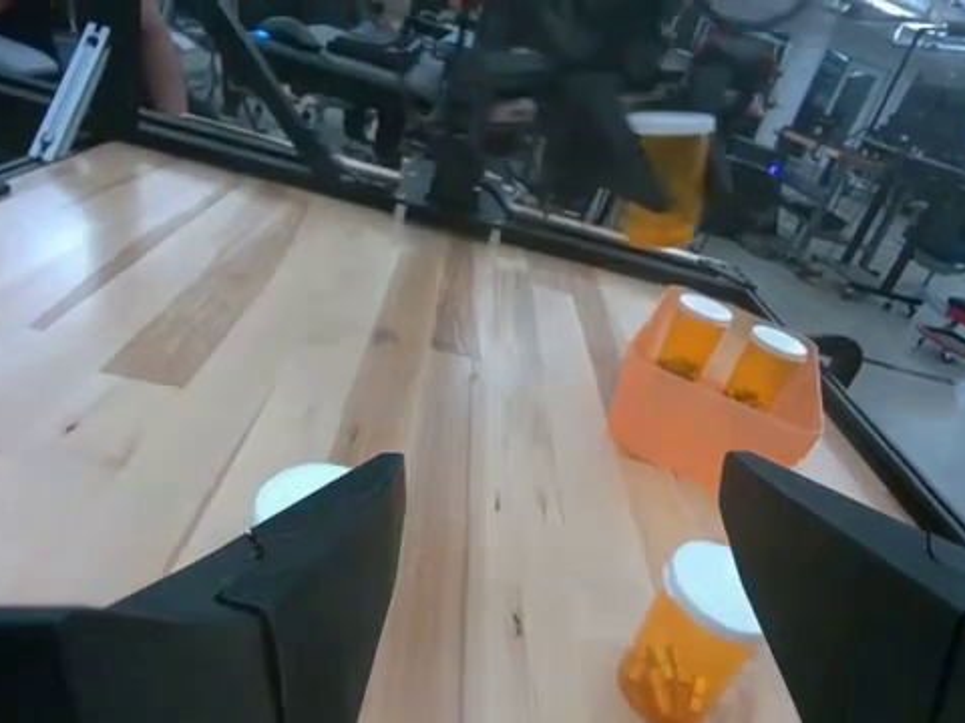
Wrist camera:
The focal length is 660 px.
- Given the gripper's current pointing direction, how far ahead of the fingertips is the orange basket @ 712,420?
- 275 mm.
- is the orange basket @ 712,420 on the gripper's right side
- Yes.
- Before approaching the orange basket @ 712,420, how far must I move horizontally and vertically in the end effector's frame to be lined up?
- Right by 121 mm / down by 121 mm.
